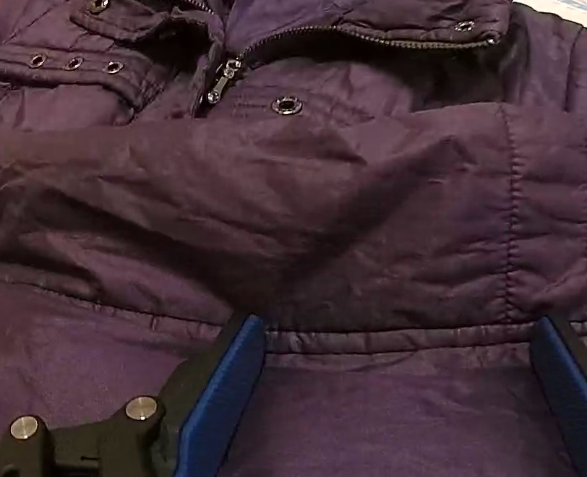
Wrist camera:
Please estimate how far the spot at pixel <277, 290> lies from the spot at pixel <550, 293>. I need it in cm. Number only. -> 6.9
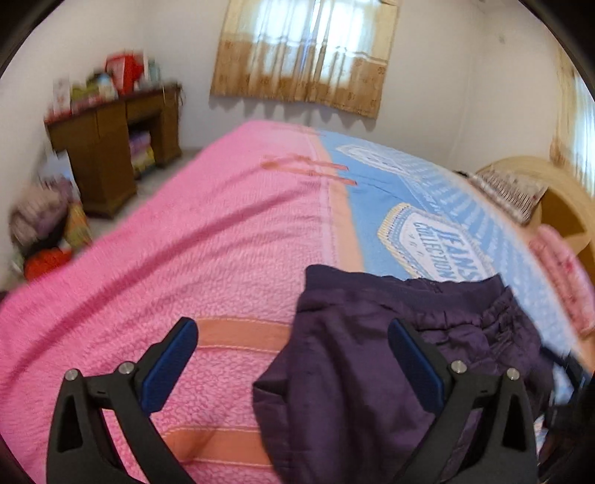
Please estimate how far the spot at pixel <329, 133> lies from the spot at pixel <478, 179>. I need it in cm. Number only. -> 106.3
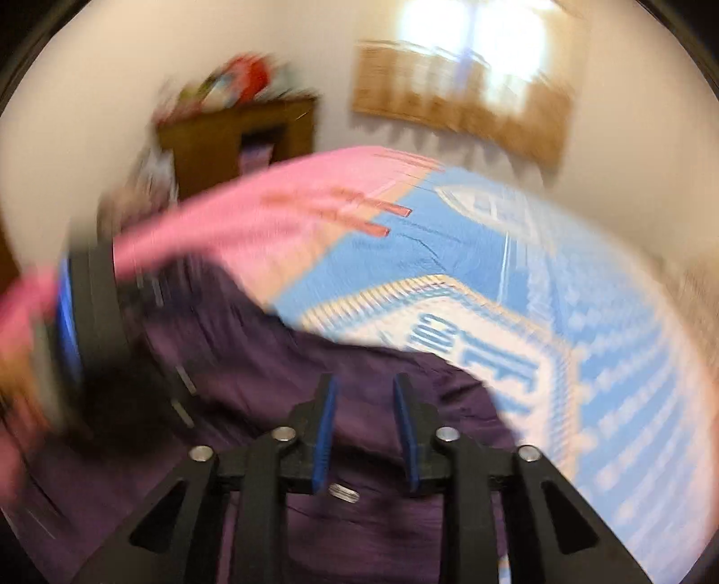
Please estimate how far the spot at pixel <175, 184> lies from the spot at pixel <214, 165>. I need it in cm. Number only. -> 28.9
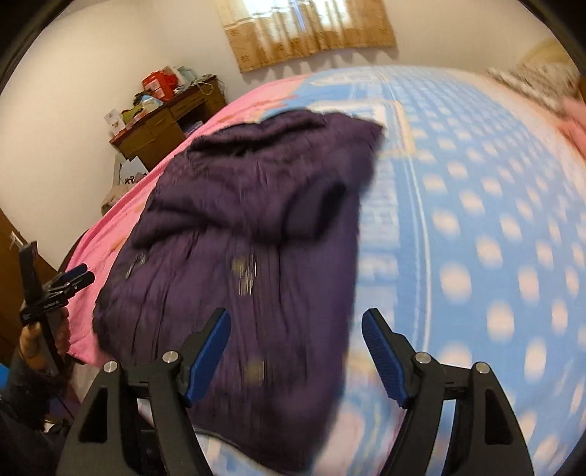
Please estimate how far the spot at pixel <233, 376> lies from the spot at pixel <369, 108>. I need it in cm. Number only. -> 54.9
